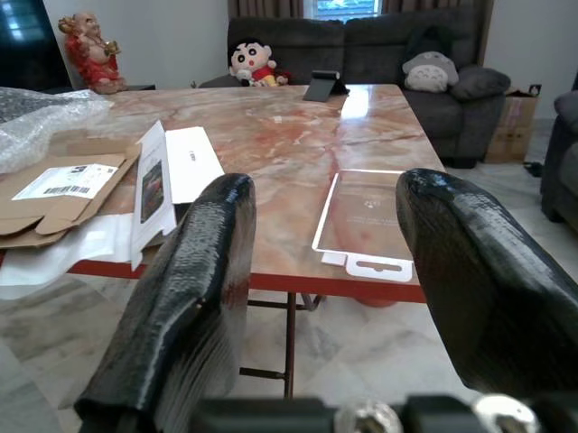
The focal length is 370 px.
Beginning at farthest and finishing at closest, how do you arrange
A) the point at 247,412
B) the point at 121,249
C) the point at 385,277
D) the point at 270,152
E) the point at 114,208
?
the point at 270,152, the point at 114,208, the point at 121,249, the point at 385,277, the point at 247,412

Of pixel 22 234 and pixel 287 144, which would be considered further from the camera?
pixel 287 144

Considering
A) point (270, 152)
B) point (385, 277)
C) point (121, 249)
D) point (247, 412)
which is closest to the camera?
point (247, 412)

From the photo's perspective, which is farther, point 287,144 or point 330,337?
point 330,337

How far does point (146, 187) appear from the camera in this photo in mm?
430

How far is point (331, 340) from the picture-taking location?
3.712 ft

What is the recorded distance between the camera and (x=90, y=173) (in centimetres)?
48.8

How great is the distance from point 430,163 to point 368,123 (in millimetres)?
217

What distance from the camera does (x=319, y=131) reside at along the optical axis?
655 millimetres

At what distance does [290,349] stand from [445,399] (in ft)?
2.840

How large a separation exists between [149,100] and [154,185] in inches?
26.74

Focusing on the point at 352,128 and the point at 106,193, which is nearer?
the point at 106,193

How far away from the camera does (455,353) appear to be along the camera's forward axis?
0.074 meters

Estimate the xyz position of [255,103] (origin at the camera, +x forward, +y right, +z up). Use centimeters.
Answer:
(88.9, -7.9, 26.5)

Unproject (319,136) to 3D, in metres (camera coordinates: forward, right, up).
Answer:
(0.628, 0.053, 0.130)

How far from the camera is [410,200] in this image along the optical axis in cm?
8.7

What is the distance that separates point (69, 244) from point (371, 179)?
340 millimetres

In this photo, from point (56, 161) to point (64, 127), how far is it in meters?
0.052

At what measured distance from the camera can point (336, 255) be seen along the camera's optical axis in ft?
1.044

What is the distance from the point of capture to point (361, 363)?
41.22 inches

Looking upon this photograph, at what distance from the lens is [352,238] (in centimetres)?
34.3

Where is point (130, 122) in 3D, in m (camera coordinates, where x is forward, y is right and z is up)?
(0.797, -0.341, 0.197)

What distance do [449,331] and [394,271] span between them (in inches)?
8.81
